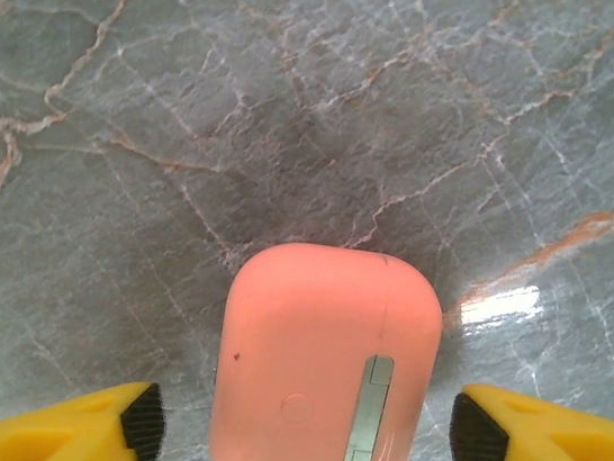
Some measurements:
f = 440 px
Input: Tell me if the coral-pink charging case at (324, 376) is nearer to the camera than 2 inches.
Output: Nope.
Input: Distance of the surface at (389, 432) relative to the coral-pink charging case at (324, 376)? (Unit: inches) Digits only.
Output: 0.7
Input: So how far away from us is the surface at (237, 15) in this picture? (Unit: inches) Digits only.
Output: 3.5
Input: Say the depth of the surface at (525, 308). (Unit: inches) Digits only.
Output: 4.2
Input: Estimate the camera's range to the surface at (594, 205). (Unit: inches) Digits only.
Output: 4.0
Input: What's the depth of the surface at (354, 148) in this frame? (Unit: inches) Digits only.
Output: 3.8
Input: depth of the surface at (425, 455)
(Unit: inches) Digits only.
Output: 4.5
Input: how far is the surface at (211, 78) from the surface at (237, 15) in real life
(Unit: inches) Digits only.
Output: 0.5
